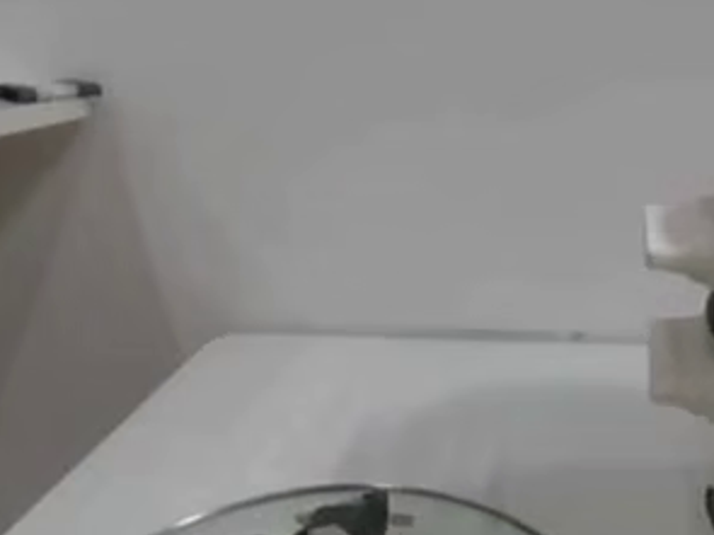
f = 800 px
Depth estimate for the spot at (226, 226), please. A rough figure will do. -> roughly 0.74 meters
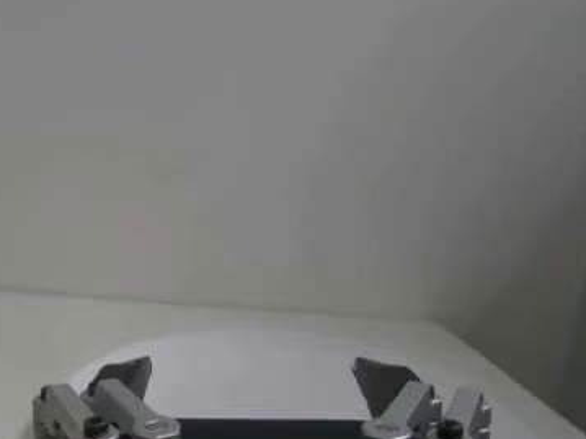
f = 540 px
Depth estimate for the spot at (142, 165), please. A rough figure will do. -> roughly 0.64 meters
